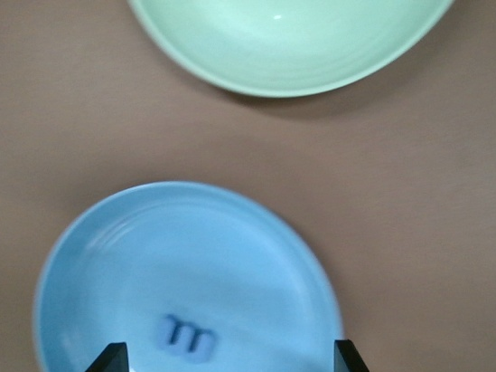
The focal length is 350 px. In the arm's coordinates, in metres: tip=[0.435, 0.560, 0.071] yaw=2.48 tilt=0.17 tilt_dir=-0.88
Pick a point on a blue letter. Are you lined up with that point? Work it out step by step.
Blue letter: at (188, 337)
Where the gripper would land: (256, 298)
Error right in the picture: about -0.048 m
Error up in the picture: about -0.028 m
Picture right, in the arm's axes = (cos(yaw), sin(yaw)) = (cos(2.48), sin(2.48)) = (-0.789, 0.614)
Picture up, in the arm's axes = (-sin(yaw), cos(yaw)) = (-0.614, -0.789)
Move = error right * picture right + error up * picture up = -0.048 * (-0.789, 0.614) + (-0.028) * (-0.614, -0.789) = (0.055, -0.007) m
New position = tip + move = (0.435, 0.560) + (0.055, -0.007) = (0.490, 0.553) m
Length of the move = sqrt(0.055^2 + (-0.007)^2) = 0.055 m
Lined up (within 0.02 m)? 0.055 >= 0.02, so no
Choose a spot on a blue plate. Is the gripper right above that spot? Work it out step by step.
Blue plate: at (235, 253)
Where the gripper would land: (256, 298)
Error right in the picture: about -0.013 m
Error up in the picture: about 0.032 m
Picture right, in the arm's axes = (cos(yaw), sin(yaw)) = (cos(2.48), sin(2.48)) = (-0.789, 0.614)
Picture up, in the arm's axes = (-sin(yaw), cos(yaw)) = (-0.614, -0.789)
Move = error right * picture right + error up * picture up = -0.013 * (-0.789, 0.614) + 0.032 * (-0.614, -0.789) = (-0.009, -0.033) m
New position = tip + move = (0.435, 0.560) + (-0.009, -0.033) = (0.426, 0.527) m
Length of the move = sqrt((-0.009)^2 + (-0.033)^2) = 0.034 m
Lined up (within 0.02 m)? 0.034 >= 0.02, so no
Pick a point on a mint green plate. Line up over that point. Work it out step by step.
Mint green plate: at (280, 54)
Where the gripper would land: (256, 298)
Error right in the picture: about 0.019 m
Error up in the picture: about 0.155 m
Picture right, in the arm's axes = (cos(yaw), sin(yaw)) = (cos(2.48), sin(2.48)) = (-0.789, 0.614)
Picture up, in the arm's axes = (-sin(yaw), cos(yaw)) = (-0.614, -0.789)
Move = error right * picture right + error up * picture up = 0.019 * (-0.789, 0.614) + 0.155 * (-0.614, -0.789) = (-0.110, -0.111) m
New position = tip + move = (0.435, 0.560) + (-0.110, -0.111) = (0.325, 0.449) m
Length of the move = sqrt((-0.110)^2 + (-0.111)^2) = 0.156 m
Lined up already (within 0.02 m)? 0.156 >= 0.02, so no
